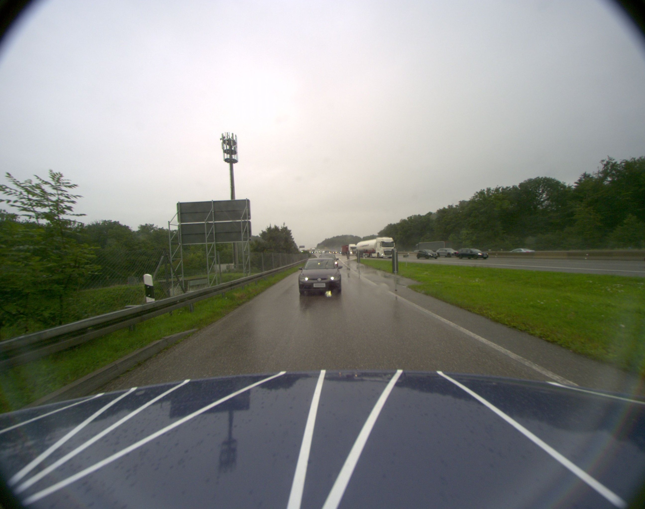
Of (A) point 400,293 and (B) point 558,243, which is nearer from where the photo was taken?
(A) point 400,293

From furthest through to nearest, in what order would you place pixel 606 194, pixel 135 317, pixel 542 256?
pixel 606 194
pixel 542 256
pixel 135 317

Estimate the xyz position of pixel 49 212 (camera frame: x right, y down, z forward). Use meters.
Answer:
(-3.80, -0.61, 3.13)

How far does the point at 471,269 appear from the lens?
1587cm

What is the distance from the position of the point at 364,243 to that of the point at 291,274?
1312 inches

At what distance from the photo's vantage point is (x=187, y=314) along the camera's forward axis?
6.20 m

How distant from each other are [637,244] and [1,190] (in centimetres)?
8983

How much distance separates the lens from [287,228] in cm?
3915

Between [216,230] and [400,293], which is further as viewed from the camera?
[216,230]

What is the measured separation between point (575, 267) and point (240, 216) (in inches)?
876

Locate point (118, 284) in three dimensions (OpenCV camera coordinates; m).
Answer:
(-4.09, 0.55, 4.50)

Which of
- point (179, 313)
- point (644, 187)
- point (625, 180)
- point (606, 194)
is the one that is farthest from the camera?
point (606, 194)

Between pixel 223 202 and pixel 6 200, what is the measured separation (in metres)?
11.1

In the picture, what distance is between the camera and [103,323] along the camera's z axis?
3907 mm

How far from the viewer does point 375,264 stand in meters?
28.2

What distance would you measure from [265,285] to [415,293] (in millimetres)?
7723

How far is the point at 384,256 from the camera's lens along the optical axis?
42.1 meters

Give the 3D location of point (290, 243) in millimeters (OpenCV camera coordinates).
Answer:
(-5548, -2276, 37957)

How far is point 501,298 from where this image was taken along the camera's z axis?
278 inches

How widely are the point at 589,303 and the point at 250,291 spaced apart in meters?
11.6

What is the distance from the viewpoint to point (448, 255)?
4174 centimetres

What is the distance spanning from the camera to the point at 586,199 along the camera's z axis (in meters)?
69.6

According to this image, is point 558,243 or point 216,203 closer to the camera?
point 216,203
